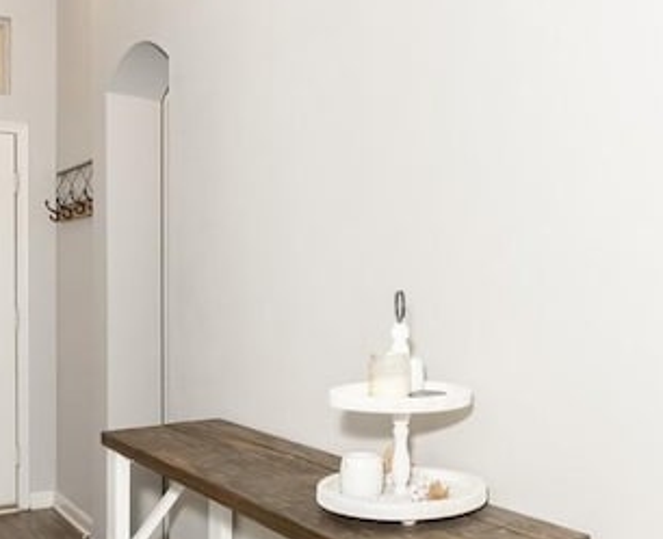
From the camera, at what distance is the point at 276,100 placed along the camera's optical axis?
7.29ft

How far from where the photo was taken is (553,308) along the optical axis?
1.47 m

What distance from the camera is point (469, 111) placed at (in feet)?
5.34

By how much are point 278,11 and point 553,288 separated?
114 cm

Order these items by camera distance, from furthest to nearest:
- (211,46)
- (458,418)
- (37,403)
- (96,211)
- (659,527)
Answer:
(37,403) > (96,211) > (211,46) > (458,418) > (659,527)

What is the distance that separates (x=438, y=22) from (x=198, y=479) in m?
1.09

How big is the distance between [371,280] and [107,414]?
1803 mm

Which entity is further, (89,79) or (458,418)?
(89,79)

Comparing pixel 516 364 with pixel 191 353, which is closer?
pixel 516 364

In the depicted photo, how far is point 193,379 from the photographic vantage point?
8.93 ft

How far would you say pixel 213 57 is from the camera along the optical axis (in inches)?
99.4

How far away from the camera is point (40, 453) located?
4.32 m

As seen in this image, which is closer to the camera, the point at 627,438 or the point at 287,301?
the point at 627,438

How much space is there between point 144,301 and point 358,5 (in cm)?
185

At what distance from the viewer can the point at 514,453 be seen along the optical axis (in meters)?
1.56

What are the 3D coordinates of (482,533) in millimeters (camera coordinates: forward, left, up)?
(1428, -246, -437)

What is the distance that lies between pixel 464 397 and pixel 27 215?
10.9 ft

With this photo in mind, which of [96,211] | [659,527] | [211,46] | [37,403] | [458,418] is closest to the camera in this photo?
[659,527]

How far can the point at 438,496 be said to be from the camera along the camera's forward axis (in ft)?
4.93

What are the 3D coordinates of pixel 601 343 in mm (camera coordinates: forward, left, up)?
(1394, -428, -117)

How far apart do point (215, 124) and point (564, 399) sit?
57.3 inches

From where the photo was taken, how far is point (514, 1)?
1533 millimetres

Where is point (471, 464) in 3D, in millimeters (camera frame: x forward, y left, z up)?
(1660, -266, -376)
